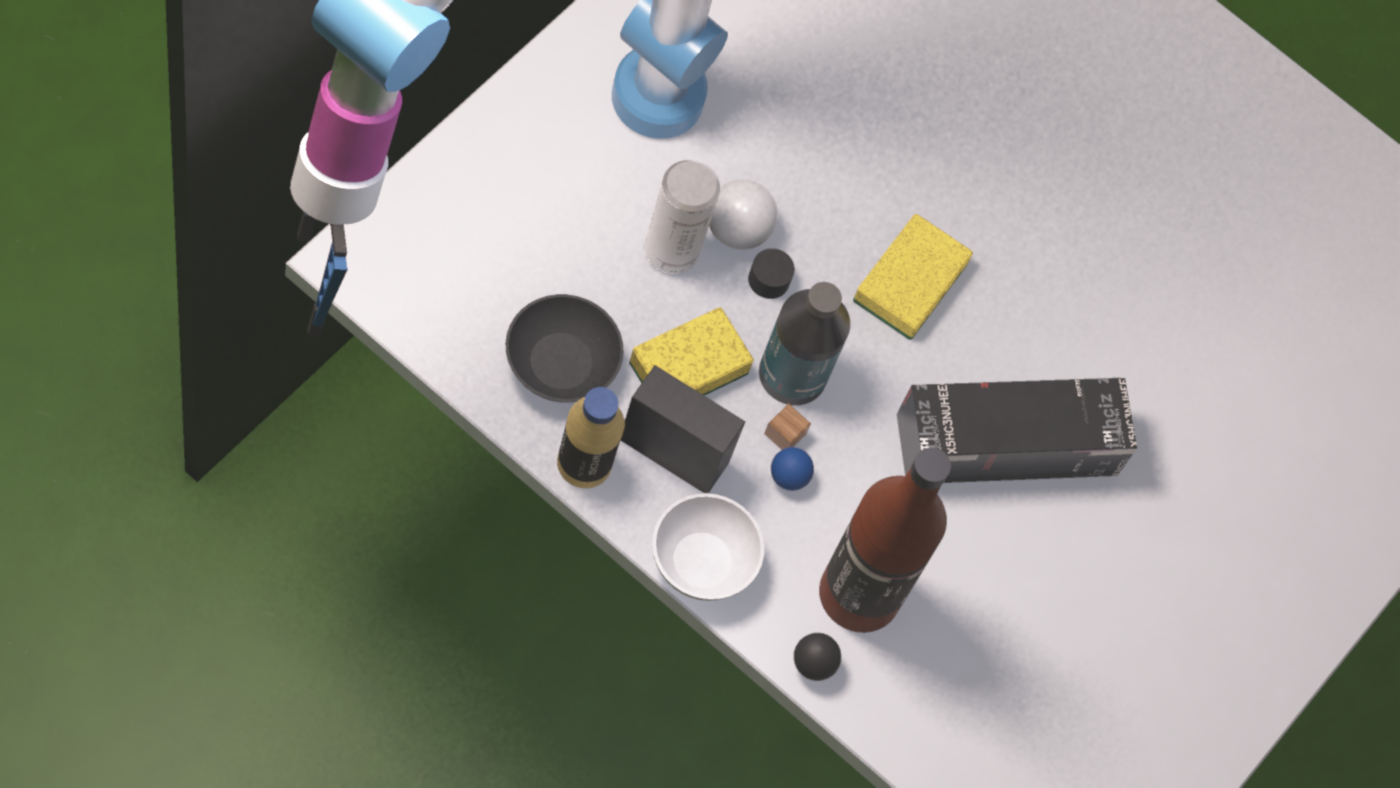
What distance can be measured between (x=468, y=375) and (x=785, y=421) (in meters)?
0.293

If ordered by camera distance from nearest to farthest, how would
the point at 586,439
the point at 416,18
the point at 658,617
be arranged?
the point at 416,18
the point at 586,439
the point at 658,617

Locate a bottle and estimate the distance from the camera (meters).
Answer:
[886,546], 2.418 meters

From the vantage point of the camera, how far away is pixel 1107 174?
2827 mm

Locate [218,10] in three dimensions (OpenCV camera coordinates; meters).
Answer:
(-0.408, -0.325, 2.448)

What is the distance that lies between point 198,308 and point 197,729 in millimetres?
539

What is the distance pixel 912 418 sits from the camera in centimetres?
262.6

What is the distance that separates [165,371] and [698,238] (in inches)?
37.51

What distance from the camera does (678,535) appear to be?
2.596 meters

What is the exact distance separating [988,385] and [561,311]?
1.305 ft

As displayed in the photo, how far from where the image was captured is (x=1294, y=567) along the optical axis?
268.1cm

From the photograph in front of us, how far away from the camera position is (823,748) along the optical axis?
3293 mm

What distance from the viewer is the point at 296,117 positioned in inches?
109.06

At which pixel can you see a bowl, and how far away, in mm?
(564, 347), 2660 mm

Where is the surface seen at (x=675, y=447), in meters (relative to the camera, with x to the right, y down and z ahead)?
(-0.022, 0.048, 2.580)

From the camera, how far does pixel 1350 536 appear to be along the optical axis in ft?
8.869

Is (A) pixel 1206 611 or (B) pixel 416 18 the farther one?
(A) pixel 1206 611

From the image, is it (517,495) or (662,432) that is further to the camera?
(517,495)

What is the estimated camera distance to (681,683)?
3.300 metres
